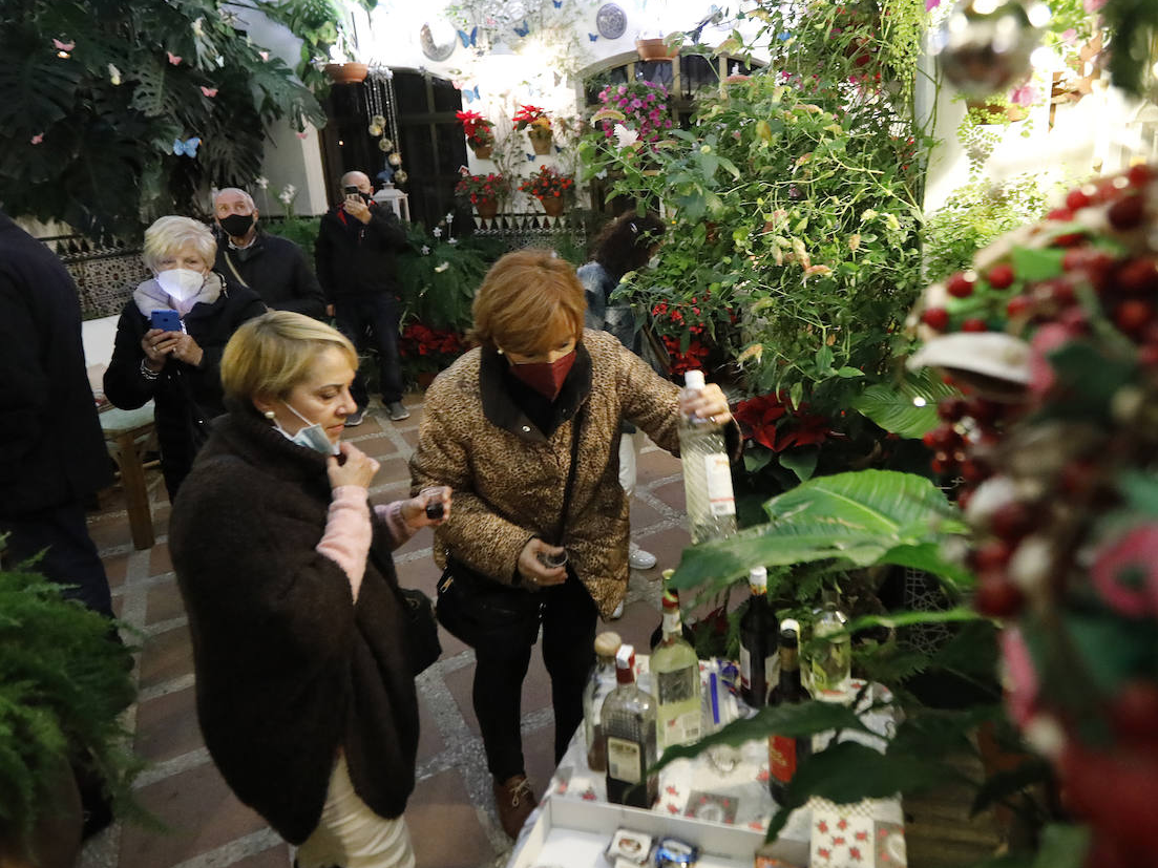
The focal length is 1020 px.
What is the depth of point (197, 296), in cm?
299.3
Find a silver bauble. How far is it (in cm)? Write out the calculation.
Pixel: (988, 41)
Opposite edges: (948, 82), (1033, 1)
Apparent span = sqrt((1033 - 948)^2 + (82 - 1)^2) = 117 px
Real span ≈ 9.5 cm
Depth = focal length * real span / apparent span = 1020 * 9.5 / 117 = 82.8 cm
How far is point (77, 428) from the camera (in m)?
2.499
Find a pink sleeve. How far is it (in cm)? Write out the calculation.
Pixel: (348, 533)
Opposite edges: (346, 485), (351, 600)
Apparent span = sqrt((351 - 346)^2 + (600 - 485)^2) = 115 px
Real span ≈ 19.2 cm
Depth = focal length * real span / apparent span = 1020 * 19.2 / 115 = 170.3 cm
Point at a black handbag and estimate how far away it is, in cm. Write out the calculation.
Pixel: (477, 587)
Opposite edges: (447, 630), (581, 410)
Apparent span = sqrt((581 - 447)^2 + (630 - 410)^2) = 258 px
Real span ≈ 55.1 cm
Depth = focal length * real span / apparent span = 1020 * 55.1 / 258 = 217.8 cm
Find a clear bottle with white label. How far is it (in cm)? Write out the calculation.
Pixel: (706, 472)
Opposite edges: (693, 372), (714, 537)
Apparent span = sqrt((714 - 693)^2 + (537 - 372)^2) = 166 px
Real span ≈ 32.4 cm
Depth = focal length * real span / apparent span = 1020 * 32.4 / 166 = 199.1 cm
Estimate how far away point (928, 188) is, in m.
2.478
